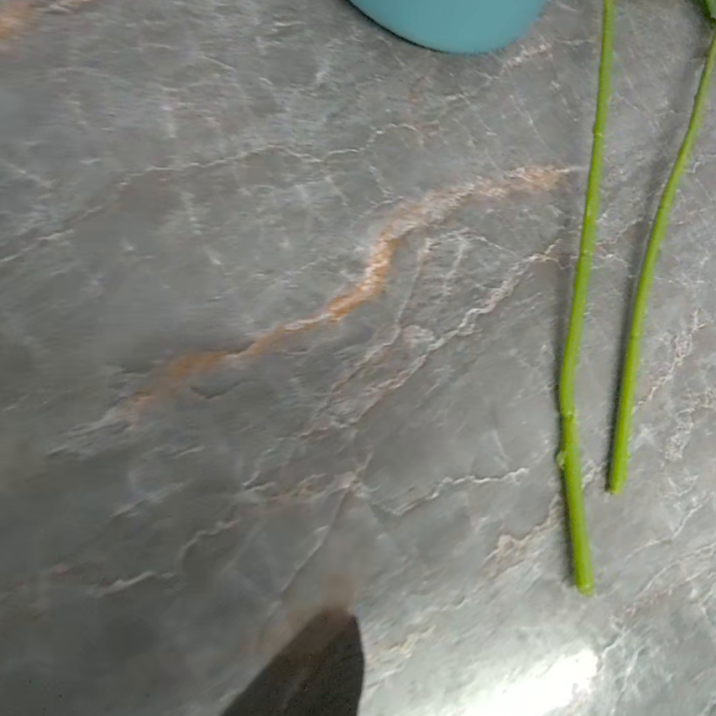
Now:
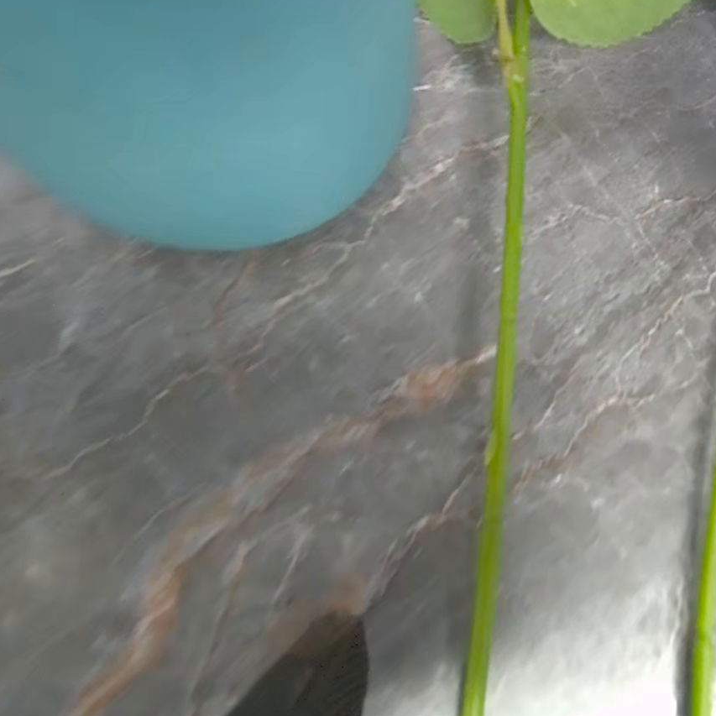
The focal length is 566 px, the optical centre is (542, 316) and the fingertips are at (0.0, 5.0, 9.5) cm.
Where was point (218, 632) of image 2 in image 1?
[414, 287]
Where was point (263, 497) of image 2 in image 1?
[440, 214]
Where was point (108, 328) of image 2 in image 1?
[346, 80]
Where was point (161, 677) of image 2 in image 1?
[380, 305]
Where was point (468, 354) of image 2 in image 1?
[559, 165]
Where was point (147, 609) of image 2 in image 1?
[371, 261]
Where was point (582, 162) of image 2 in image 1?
[625, 71]
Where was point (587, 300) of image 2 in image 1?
[626, 155]
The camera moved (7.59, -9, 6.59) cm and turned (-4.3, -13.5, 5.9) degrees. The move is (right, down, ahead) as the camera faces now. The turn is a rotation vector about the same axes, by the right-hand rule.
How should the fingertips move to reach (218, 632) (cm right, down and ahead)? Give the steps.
Match in image 1: (414, 287)
Lens distortion: small
Without the rotation = (414, 287) rotated by (4.3, 13.5, -5.9) degrees = (545, 252)
Shift in y = 252 − 632 = -380 px
Pixels from centre = 252 − 316 = -64 px
Depth = (focal length × move down − pixels from centre × move ahead) / shift = (566 × (-9) − (-64) × 6.59) / (-380) = (-5094 − (-421.76)) / (-380) = -4672.24 / (-380) = 12.3 cm
Right of the camera ≈ -7.1 cm
Down from the camera ≈ 6.4 cm
Offset = (right, down, depth) − fingertips = (-7.1, 6.4, 12.3) − (0.0, 5.0, 9.5) = (-7.1, 1.4, 2.8) cm
Would closing now pinch that exact spot? no
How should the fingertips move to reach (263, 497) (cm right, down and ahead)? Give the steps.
Match in image 1: (440, 214)
Lens distortion: small
Without the rotation = (440, 214) rotated by (4.3, 13.5, -5.9) degrees = (562, 176)
Shift in y = 176 − 497 = -321 px
Pixels from centre = 176 − 316 = -140 px
Depth = (focal length × move down − pixels from centre × move ahead) / shift = (566 × (-9) − (-140) × 6.59) / (-321) = (-5094 − (-922.6)) / (-321) = -4171.4 / (-321) = 13.0 cm
Right of the camera ≈ -6.4 cm
Down from the camera ≈ 3.9 cm
Offset = (right, down, depth) − fingertips = (-6.4, 3.9, 13.0) − (0.0, 5.0, 9.5) = (-6.4, -1.1, 3.5) cm
Would closing now pinch that exact spot? no
